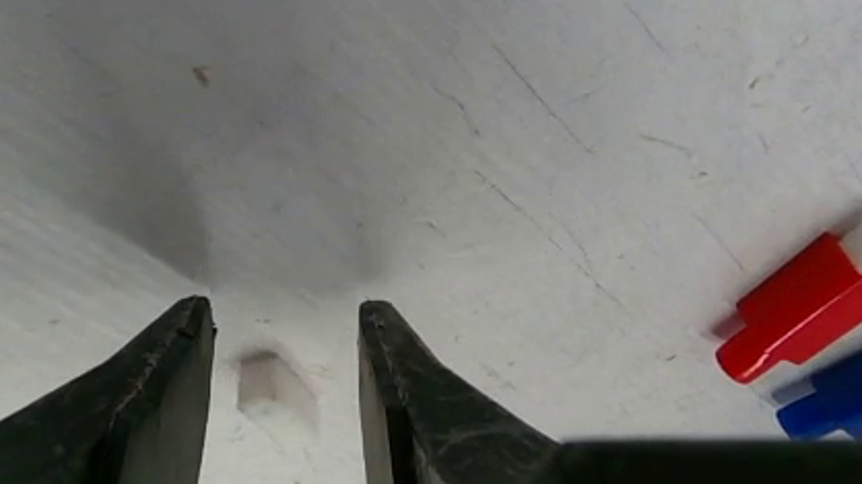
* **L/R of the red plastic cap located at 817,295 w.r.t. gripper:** right
